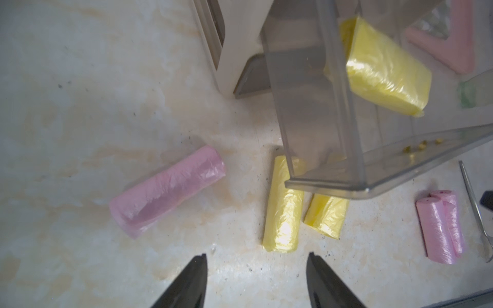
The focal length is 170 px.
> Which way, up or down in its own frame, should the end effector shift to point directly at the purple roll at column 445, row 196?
Down.
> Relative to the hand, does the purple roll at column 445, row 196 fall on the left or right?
Right.
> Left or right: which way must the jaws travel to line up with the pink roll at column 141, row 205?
Left.
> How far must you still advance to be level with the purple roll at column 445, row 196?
Around 180mm.
